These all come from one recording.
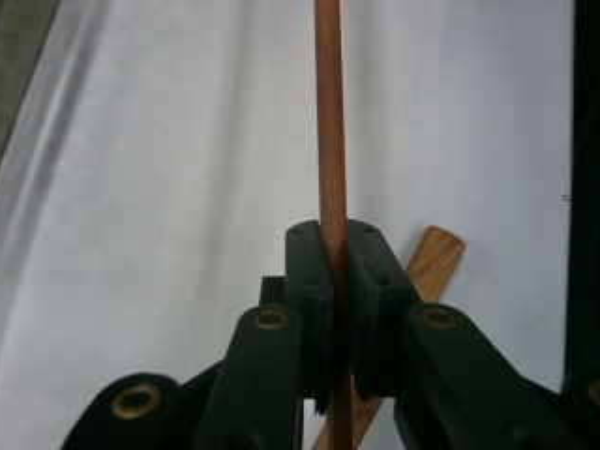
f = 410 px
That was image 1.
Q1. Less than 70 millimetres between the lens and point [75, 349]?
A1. No

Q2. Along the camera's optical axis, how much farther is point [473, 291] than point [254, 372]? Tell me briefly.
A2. Roughly 104 millimetres farther from the camera.

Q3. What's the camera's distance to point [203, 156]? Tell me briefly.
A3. Around 177 millimetres.

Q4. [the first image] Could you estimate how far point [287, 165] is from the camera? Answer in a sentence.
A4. It's about 175 millimetres away.

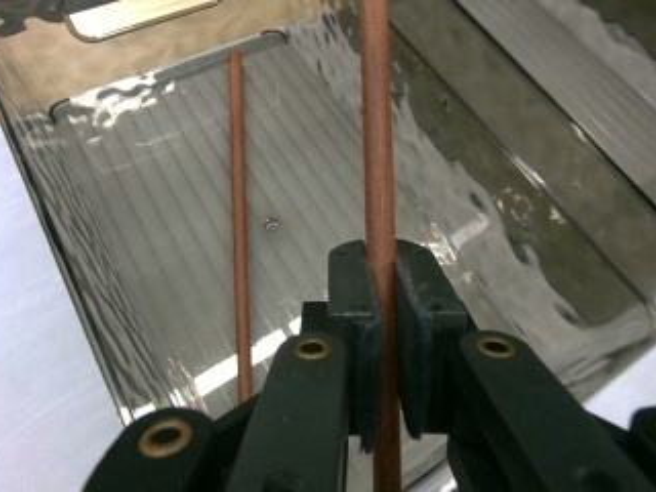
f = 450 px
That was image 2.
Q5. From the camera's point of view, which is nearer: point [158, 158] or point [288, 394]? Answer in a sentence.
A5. The nearer one is point [288, 394].

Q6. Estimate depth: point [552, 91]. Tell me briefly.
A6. 284 millimetres.

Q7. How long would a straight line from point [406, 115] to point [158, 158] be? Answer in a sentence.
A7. The distance is about 133 millimetres.

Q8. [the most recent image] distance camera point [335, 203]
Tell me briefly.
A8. 237 millimetres or so.

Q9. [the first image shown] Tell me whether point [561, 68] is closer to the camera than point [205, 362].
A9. No

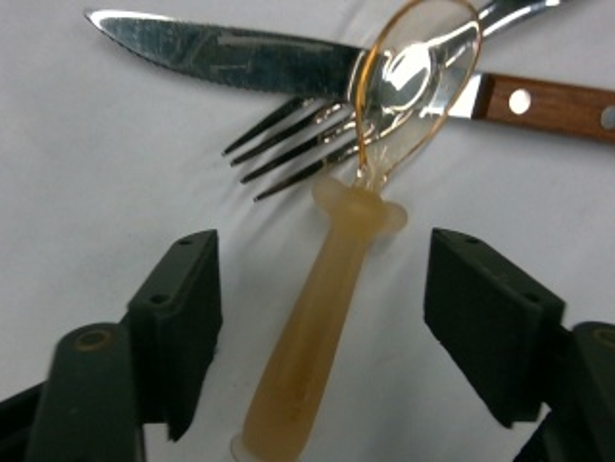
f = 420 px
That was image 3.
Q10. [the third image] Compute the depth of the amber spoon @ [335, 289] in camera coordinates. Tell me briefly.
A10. Around 114 millimetres.

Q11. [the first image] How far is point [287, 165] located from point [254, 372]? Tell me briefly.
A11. About 126 millimetres apart.

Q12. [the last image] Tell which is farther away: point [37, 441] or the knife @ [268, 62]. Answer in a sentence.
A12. The more distant is the knife @ [268, 62].

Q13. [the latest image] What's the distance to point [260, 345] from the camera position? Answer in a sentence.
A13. I'd say 122 millimetres.

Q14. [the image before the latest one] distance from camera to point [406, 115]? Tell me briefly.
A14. 217 millimetres.

